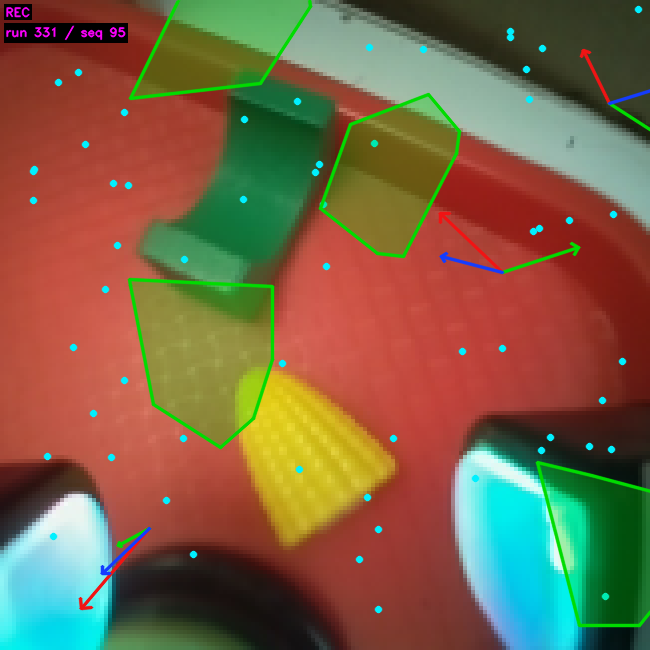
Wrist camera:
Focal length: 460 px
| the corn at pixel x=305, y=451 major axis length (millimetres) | 43 |
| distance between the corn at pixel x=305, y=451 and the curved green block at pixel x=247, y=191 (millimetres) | 77 |
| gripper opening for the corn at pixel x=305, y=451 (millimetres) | 28 |
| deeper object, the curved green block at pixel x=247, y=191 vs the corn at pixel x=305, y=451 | curved green block |
